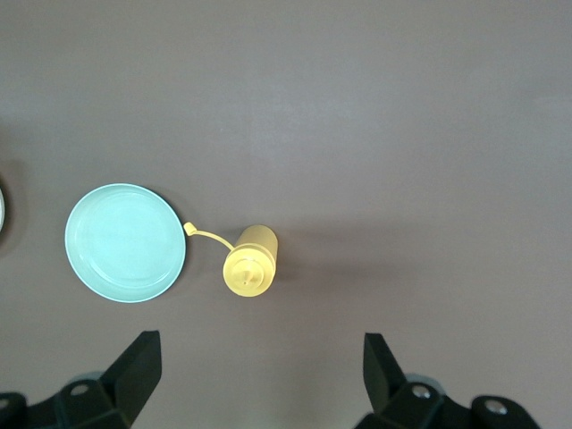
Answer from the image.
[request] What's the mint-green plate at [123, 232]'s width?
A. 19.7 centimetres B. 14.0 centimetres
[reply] A.
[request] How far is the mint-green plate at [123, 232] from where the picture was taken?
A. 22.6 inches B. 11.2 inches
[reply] A.
